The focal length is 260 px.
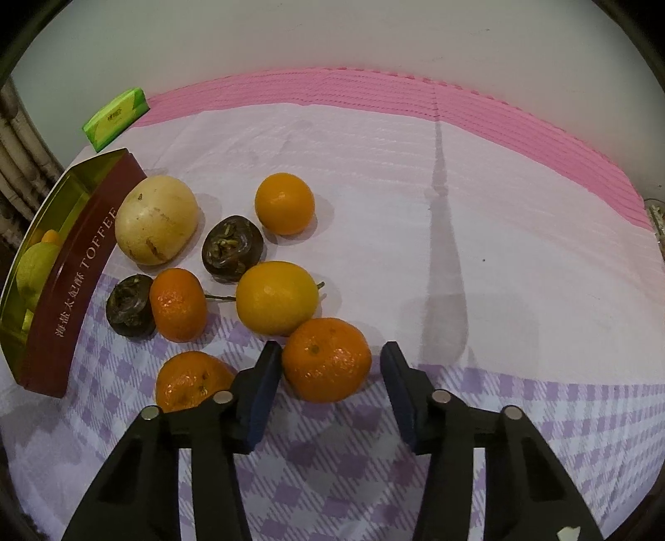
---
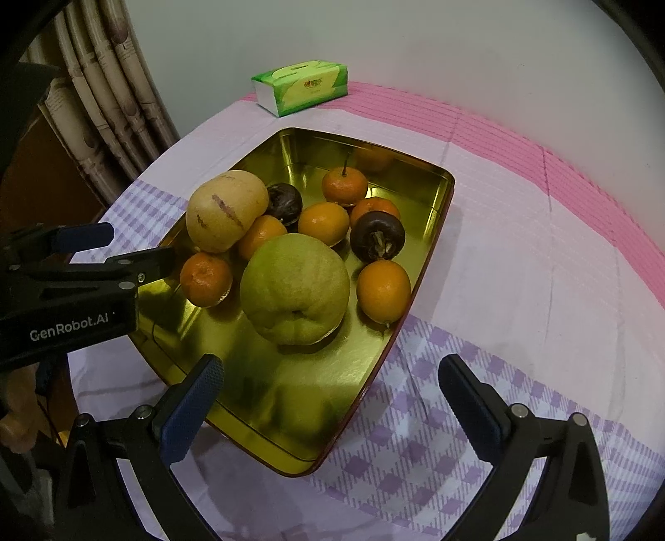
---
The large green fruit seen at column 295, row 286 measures 6.1 cm across.
